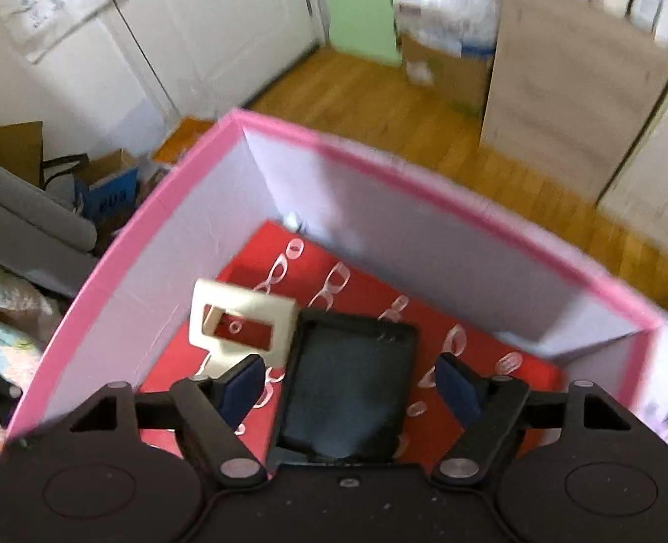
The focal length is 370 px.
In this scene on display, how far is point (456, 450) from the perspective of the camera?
2.33 inches

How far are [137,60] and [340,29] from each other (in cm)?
89.0

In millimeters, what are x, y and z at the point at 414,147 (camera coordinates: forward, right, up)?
(1178, 267, 416)

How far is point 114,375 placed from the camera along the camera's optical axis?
0.530 ft

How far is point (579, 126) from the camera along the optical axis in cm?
82.6

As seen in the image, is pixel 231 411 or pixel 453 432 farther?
pixel 453 432

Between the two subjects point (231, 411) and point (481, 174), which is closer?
point (231, 411)

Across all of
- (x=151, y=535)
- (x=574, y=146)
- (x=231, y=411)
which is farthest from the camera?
(x=574, y=146)

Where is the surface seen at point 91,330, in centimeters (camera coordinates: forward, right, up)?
(14.3, -11.1, -2.7)

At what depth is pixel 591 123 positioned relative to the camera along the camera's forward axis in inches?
30.96

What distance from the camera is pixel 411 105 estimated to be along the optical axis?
1.260 metres

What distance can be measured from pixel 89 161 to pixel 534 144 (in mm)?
1379

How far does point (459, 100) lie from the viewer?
3.859 ft

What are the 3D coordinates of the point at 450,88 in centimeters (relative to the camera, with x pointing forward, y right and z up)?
(115.5, 40.6, 64.8)

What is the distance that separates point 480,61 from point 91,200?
4.032ft

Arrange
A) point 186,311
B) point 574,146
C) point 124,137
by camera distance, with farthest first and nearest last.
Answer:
point 124,137 > point 574,146 > point 186,311

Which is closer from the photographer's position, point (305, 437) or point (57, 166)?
point (305, 437)

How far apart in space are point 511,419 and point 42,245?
2.895 feet

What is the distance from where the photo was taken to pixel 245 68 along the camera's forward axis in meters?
1.278

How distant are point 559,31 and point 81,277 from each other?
4.228 feet

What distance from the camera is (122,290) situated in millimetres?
152

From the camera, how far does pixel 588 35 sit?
1.964 feet

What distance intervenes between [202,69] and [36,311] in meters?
0.979
